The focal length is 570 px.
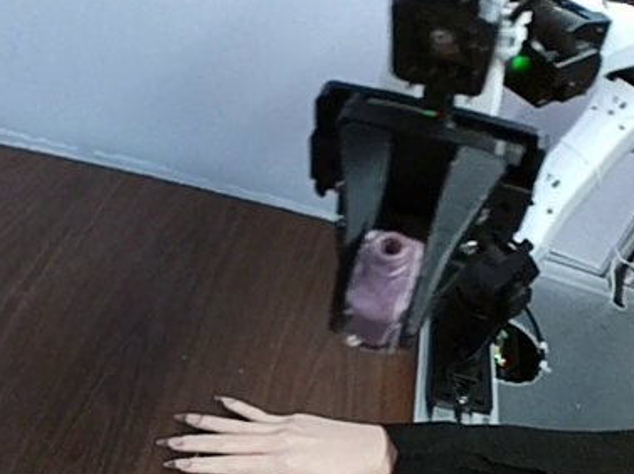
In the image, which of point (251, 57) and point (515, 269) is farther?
point (251, 57)

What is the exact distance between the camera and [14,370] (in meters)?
0.461

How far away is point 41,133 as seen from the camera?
782 mm

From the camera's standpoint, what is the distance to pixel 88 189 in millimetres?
684

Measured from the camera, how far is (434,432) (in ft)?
1.453

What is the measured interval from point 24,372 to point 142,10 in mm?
454

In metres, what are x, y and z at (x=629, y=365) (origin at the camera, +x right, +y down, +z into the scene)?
(0.396, 0.152, 0.627)

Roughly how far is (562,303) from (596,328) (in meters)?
0.056

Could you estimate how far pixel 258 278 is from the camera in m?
0.620

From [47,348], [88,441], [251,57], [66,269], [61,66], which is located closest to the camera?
[88,441]

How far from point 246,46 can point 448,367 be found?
437mm

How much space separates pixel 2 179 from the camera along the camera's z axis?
673 millimetres

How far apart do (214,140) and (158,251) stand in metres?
0.196

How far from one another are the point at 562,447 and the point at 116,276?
0.482 m

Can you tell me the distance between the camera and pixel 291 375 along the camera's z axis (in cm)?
52.5

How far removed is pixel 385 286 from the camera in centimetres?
18.7

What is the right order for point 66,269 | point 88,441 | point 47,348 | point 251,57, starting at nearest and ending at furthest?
point 88,441
point 47,348
point 66,269
point 251,57

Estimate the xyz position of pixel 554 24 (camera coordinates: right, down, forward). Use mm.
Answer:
(148, -136, 321)

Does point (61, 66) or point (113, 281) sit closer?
point (113, 281)

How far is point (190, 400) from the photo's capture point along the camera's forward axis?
481 millimetres

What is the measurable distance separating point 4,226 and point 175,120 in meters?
0.265

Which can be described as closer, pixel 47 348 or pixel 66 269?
pixel 47 348

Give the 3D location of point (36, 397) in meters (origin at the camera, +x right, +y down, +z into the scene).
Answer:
(-0.250, 0.138, 0.446)
